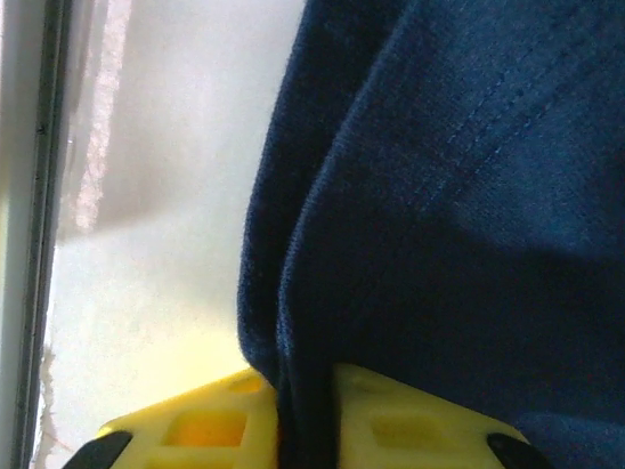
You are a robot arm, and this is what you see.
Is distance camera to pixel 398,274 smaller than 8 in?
Yes
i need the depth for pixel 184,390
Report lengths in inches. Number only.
3.7
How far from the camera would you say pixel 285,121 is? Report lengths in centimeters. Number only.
7.3
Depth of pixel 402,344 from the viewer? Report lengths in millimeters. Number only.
86
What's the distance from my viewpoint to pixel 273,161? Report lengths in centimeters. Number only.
7.4
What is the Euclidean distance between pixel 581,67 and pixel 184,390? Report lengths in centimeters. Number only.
9.4
